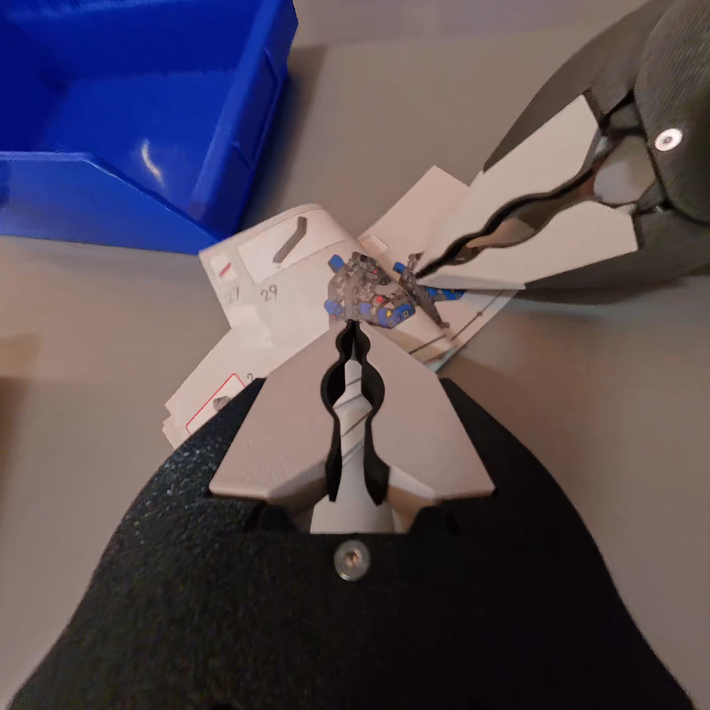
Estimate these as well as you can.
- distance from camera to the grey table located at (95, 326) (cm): 24
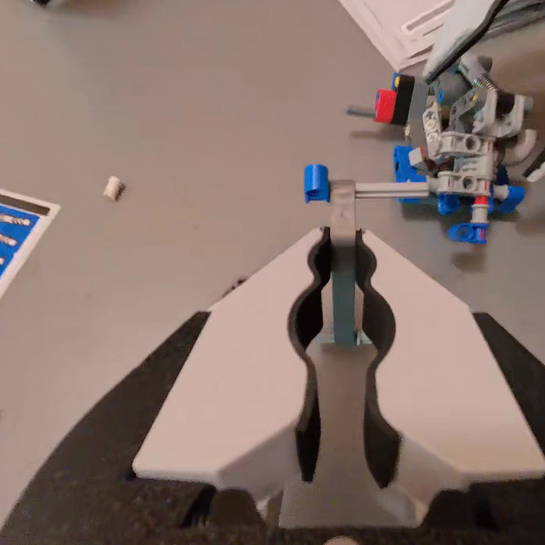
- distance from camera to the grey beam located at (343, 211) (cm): 13
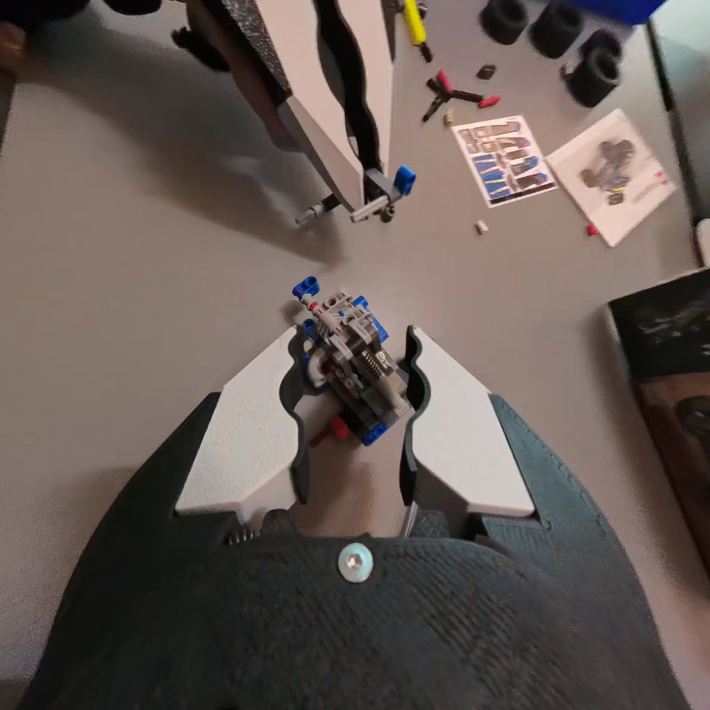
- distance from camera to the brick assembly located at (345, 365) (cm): 15
